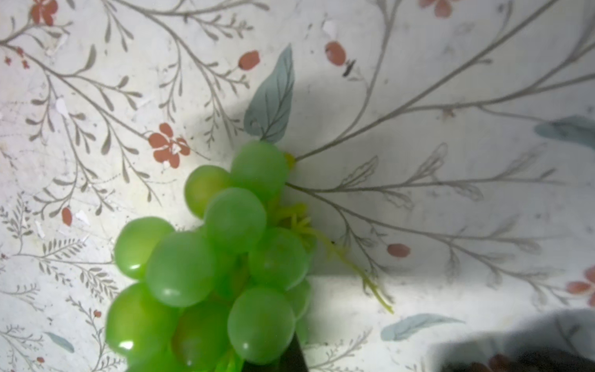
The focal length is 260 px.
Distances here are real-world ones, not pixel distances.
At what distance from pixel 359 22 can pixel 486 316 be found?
111mm

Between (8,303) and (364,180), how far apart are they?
0.819 ft

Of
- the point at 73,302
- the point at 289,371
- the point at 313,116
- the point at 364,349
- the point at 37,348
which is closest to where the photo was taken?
the point at 289,371

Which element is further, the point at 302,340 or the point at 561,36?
the point at 302,340

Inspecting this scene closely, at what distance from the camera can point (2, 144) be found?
128mm

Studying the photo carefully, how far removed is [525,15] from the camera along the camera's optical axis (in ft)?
0.263

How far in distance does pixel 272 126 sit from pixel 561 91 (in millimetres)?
88

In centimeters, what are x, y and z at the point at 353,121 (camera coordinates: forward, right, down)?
(9.6, 1.9, -2.1)

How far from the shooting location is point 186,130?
10.8cm

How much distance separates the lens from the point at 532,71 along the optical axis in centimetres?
8.3

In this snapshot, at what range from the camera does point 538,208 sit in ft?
0.306

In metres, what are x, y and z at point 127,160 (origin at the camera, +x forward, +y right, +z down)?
(0.117, -0.079, -0.011)

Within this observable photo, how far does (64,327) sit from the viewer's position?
0.161 meters

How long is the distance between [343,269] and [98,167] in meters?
0.123

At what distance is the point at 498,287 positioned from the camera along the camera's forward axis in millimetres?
103

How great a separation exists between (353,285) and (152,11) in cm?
12.9

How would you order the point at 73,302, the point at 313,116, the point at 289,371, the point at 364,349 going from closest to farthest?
the point at 289,371 < the point at 313,116 < the point at 364,349 < the point at 73,302

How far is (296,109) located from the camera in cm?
9.8

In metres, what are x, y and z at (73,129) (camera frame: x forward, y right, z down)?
(0.118, -0.107, -0.025)

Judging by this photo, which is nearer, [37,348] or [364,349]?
[364,349]

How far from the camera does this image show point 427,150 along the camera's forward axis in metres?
0.094

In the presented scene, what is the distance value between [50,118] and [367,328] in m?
0.174

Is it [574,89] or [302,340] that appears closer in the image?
[574,89]
